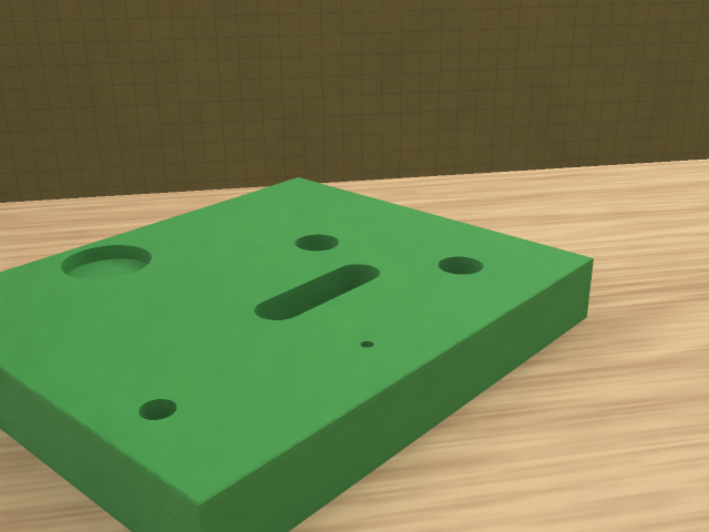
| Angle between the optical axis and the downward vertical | 67° |
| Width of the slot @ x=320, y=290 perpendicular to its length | 2 centimetres |
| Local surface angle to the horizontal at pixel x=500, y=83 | 90° |
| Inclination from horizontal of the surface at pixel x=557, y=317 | 90° |
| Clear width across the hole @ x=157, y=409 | 1 centimetre |
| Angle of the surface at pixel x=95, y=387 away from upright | 90° |
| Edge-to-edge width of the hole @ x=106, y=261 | 4 centimetres |
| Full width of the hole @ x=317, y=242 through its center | 2 centimetres |
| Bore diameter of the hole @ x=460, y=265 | 2 centimetres |
